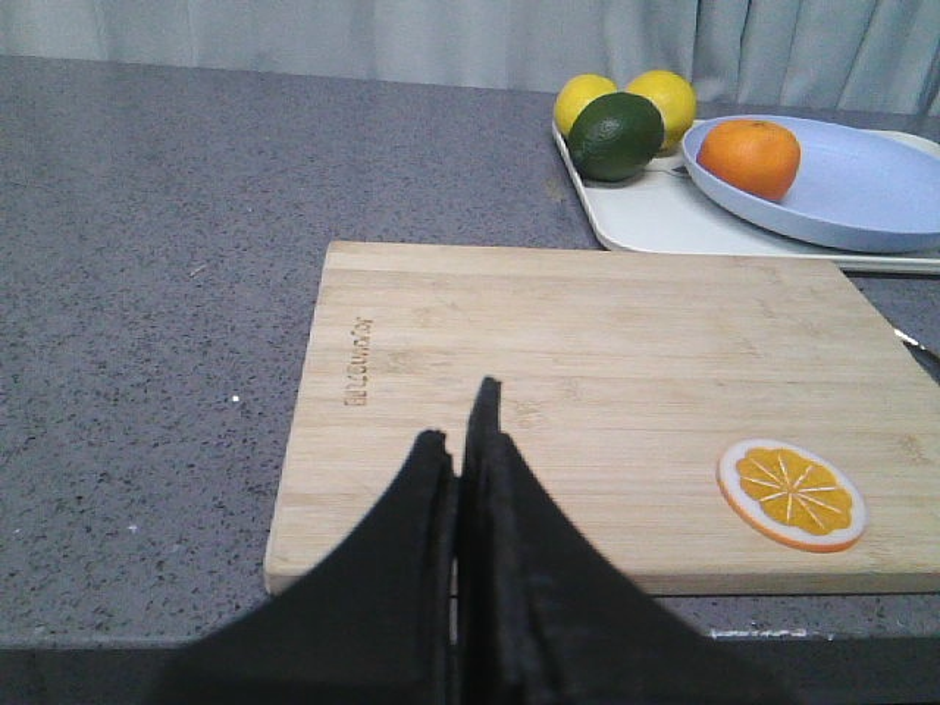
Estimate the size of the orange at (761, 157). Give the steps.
Real size ≈ 6.8 cm
Edges: (710, 132), (794, 174)
Size in pixels = √((794 - 710)² + (174 - 132)²) = 94 px
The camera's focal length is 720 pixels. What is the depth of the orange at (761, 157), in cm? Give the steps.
Depth = focal length · real size / size in pixels = 720 · 6.8 / 94 = 52.1 cm
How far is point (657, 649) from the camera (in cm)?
6.3
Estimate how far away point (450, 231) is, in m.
0.508
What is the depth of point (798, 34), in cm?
77.2
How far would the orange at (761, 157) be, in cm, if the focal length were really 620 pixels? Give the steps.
Depth = focal length · real size / size in pixels = 620 · 6.8 / 94 = 44.9 cm
